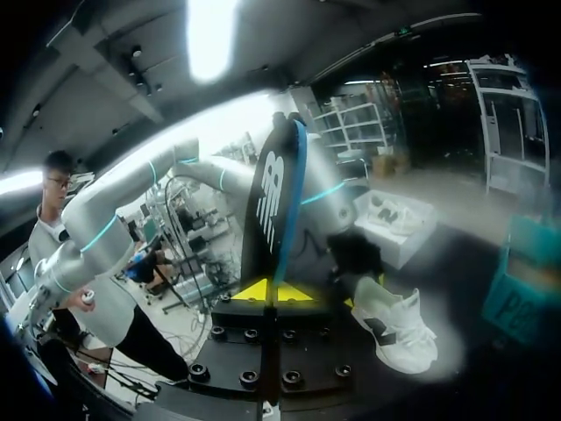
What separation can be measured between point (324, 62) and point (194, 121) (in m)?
3.589

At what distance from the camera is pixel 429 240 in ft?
1.620

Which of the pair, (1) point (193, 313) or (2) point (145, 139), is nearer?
(1) point (193, 313)

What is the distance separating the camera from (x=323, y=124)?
15.892 ft

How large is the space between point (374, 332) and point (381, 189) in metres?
2.839

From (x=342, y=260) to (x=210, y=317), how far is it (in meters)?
1.693

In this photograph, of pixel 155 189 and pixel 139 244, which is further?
pixel 139 244

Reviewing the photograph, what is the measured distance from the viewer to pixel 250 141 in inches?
63.10

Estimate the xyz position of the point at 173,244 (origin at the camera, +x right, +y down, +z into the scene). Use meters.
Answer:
(-1.214, 0.378, 1.961)

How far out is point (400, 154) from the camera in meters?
2.755

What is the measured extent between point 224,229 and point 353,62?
4.811 metres

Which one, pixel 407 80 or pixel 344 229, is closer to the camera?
pixel 344 229

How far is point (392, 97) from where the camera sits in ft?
7.763

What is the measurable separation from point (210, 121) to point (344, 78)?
376.0 cm

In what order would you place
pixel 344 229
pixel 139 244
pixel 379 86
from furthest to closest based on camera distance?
pixel 379 86 → pixel 139 244 → pixel 344 229

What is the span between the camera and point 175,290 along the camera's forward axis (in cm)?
169.5

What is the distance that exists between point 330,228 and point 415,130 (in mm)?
4339

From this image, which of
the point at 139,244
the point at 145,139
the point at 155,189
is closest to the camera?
the point at 155,189

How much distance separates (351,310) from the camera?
39.0 centimetres

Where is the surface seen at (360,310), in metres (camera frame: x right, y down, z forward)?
(0.204, 0.233, 0.360)

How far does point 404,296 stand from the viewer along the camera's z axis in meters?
0.382

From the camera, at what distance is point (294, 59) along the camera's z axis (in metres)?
3.565

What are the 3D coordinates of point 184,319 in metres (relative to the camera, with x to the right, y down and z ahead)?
(-0.985, 1.169, 1.606)
